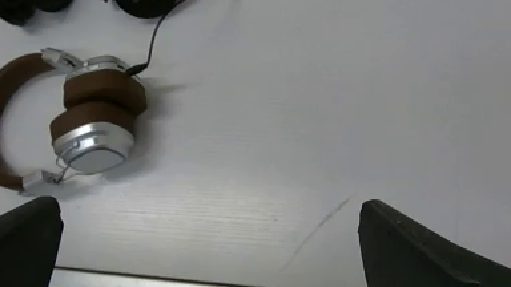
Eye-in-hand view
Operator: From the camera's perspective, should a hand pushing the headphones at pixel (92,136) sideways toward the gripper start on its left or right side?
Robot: left
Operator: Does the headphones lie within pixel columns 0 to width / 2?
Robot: yes
